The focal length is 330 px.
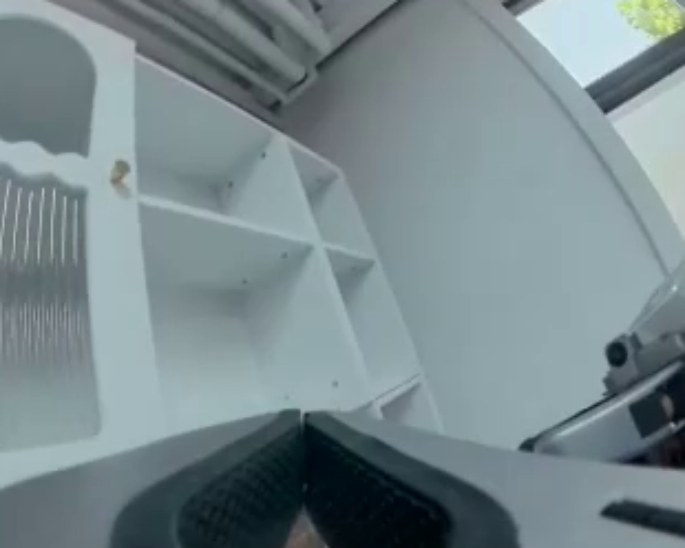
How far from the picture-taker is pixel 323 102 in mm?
1474

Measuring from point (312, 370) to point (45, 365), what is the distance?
46.9cm

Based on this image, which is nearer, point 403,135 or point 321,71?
point 403,135

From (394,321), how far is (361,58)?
4.065 ft

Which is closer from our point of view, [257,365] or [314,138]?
[257,365]

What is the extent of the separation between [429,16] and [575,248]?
3.727 feet

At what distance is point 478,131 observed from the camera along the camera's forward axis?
110.7cm

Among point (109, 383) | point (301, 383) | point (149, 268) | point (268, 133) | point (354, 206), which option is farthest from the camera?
point (354, 206)

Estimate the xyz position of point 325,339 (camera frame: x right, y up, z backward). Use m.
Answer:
(-0.032, -0.129, -0.649)

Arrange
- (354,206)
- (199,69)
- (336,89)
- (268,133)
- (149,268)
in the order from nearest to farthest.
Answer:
(149,268), (268,133), (354,206), (199,69), (336,89)

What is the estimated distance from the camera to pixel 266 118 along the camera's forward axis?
60.34 inches

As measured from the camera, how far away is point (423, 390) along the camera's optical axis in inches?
32.73

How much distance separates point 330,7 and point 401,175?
964 millimetres

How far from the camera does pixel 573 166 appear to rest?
0.94 m

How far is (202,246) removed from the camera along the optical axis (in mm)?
521

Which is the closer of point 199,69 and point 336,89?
point 199,69

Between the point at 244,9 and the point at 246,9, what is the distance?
0.01 meters

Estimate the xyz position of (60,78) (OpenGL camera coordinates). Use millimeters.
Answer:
(-434, 306, -362)

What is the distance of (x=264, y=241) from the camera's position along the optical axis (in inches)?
22.99

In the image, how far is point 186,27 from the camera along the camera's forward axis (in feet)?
3.02

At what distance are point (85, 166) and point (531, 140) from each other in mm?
1221

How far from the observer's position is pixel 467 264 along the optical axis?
3.589ft

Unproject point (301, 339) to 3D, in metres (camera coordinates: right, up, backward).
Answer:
(-0.083, -0.135, -0.675)
